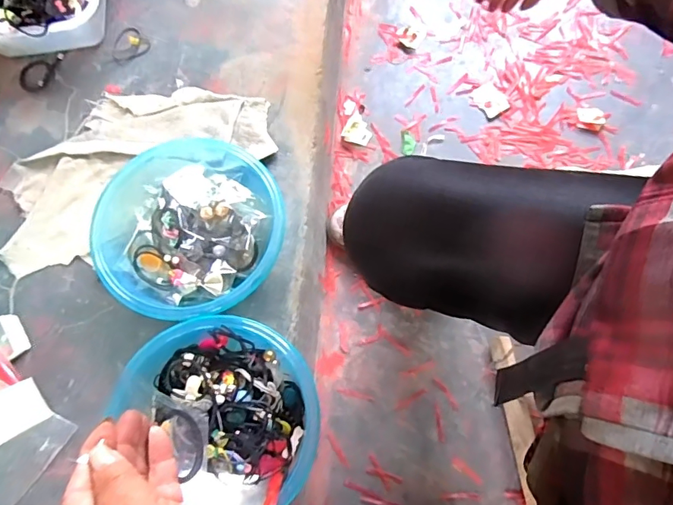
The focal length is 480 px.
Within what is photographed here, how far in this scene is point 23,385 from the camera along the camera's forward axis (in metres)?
0.595

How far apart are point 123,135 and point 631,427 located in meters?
0.713

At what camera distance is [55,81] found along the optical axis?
761 mm

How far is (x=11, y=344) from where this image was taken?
623mm

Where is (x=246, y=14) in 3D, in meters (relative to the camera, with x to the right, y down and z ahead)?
(-0.141, -0.376, 0.767)

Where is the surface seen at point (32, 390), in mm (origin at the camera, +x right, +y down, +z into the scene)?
(-357, 163, 596)

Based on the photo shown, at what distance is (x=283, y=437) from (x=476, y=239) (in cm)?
32.9

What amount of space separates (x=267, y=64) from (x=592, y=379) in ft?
2.160

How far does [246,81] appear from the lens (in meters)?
0.732

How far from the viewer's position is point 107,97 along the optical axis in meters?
0.740

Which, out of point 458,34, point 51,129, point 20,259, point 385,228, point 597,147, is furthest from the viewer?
point 458,34

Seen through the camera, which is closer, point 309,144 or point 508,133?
point 309,144

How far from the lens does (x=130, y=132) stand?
2.338ft

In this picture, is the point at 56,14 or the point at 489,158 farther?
the point at 489,158

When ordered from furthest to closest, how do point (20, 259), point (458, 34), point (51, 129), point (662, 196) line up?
point (458, 34) > point (51, 129) > point (20, 259) > point (662, 196)

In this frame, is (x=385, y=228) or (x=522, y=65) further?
(x=522, y=65)

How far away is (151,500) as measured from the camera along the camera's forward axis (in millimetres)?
254

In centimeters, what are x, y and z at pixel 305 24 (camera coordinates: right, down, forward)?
(-4.7, -35.8, 75.4)

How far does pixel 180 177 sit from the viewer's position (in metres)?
0.616

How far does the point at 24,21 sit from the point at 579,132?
2.961 feet

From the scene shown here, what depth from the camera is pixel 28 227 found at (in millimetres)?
679

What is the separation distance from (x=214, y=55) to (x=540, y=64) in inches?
24.26

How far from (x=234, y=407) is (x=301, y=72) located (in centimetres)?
48.2
